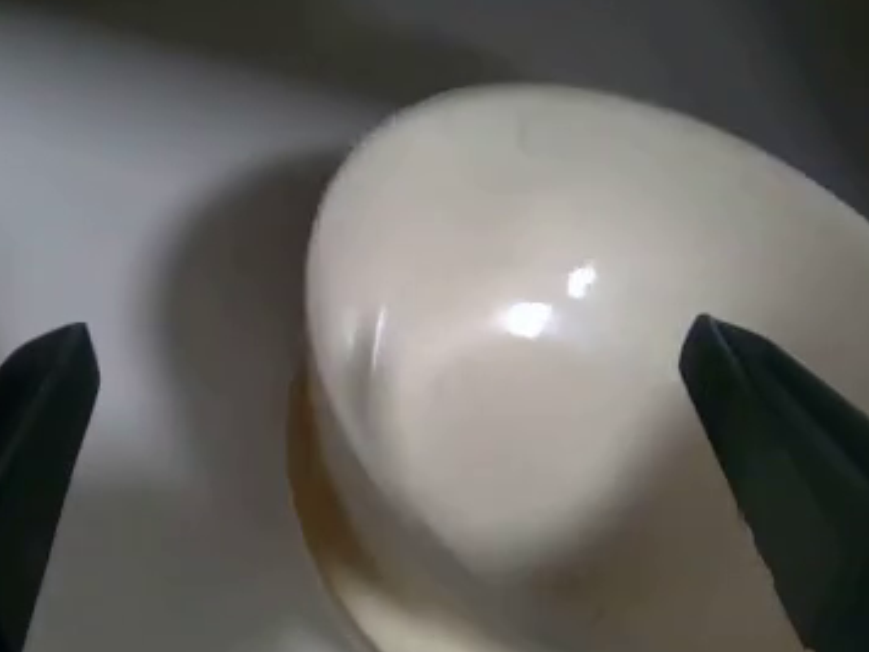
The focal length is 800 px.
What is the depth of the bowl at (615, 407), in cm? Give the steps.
Actual span ~ 15.8 cm
Endpoints: (347, 615), (861, 218)
Span in pixels = sqrt((861 - 347)**2 + (615 - 218)**2) = 649 px
Distance = focal length * actual span / span in pixels = 800 * 15.8 / 649 = 19.5 cm
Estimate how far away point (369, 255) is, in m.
0.187
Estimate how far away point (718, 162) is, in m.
0.209
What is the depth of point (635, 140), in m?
0.213
